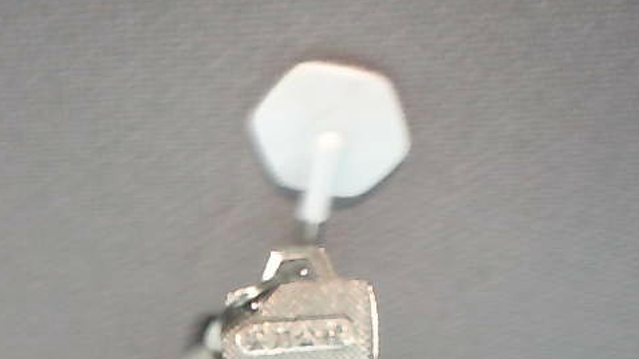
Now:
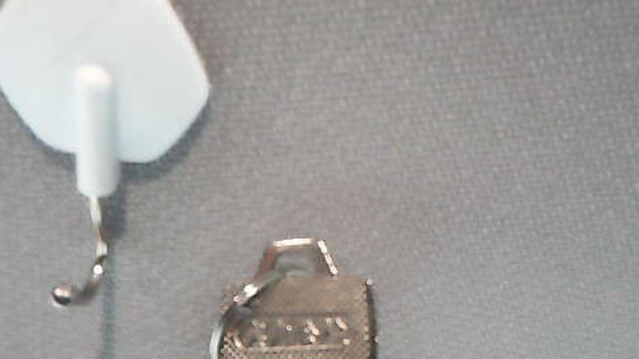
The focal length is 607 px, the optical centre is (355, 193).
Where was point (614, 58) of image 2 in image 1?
out of view
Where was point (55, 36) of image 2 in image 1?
[307, 111]
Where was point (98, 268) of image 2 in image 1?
hidden
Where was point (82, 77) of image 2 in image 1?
[320, 139]
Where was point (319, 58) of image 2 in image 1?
[495, 125]
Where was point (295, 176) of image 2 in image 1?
[462, 208]
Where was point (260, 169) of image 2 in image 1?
[436, 202]
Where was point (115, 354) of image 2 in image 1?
hidden
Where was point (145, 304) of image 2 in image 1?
hidden
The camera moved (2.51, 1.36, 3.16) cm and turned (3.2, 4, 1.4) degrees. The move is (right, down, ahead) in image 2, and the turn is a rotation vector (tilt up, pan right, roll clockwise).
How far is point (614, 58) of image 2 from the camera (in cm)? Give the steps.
Same point in image 1: out of view, so can't triangulate
Estimated depth ≈ 9.6 cm
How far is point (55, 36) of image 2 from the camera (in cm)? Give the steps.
Same point in image 1: (307, 111)
Lens distortion: small
With the camera's turn undone = (307, 111) rotated by (-3.2, -4, -1.4) degrees = (263, 147)
Disparity in x = 263 − 55 = 208 px
Pixels from centre = 263 − 355 = -92 px
Depth = (focal length × move right − pixels from centre × move ahead) / disparity = (607 × 2.51 − (-92) × 3.16) / 208 = (1523.57 − (-290.72)) / 208 = 1814.29 / 208 = 8.7 cm
